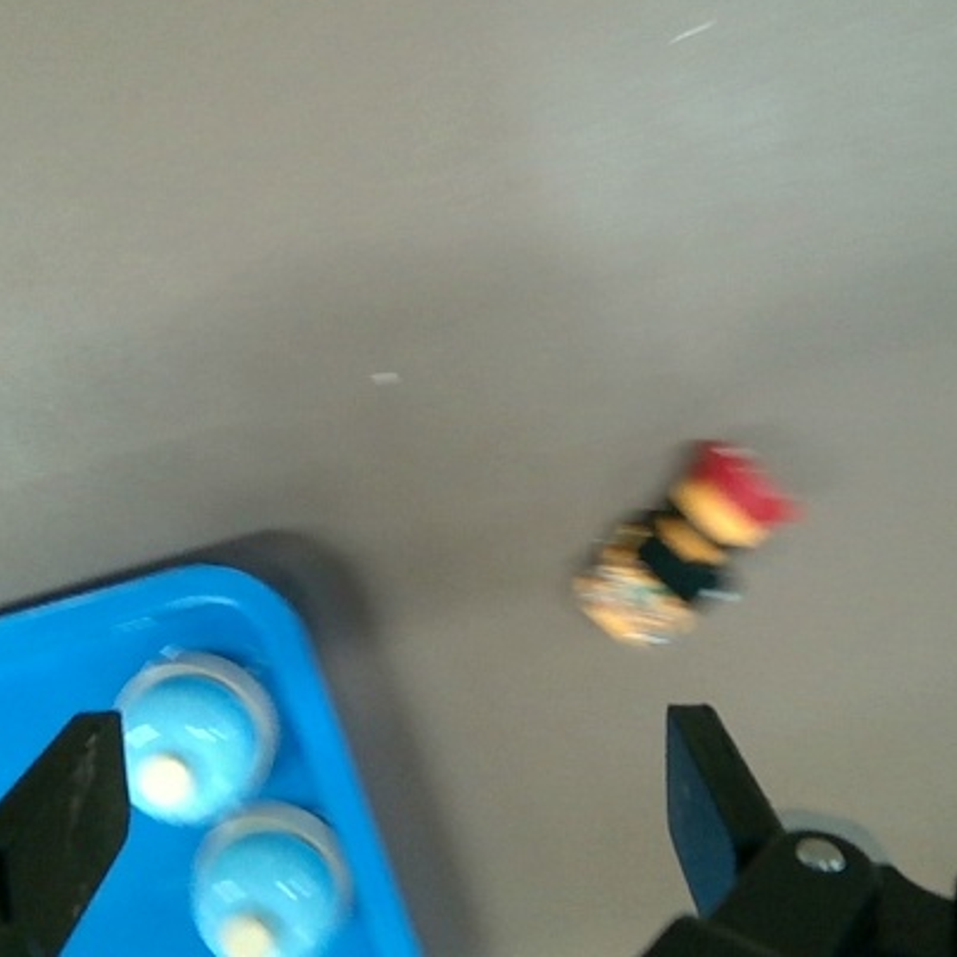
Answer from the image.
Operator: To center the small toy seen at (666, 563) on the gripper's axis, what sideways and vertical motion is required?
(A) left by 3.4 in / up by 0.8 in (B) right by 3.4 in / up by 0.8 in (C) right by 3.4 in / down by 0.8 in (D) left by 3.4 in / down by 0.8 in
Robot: C
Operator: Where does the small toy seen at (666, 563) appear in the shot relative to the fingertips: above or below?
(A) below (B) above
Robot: B
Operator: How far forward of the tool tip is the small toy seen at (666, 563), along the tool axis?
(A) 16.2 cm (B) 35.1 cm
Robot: A
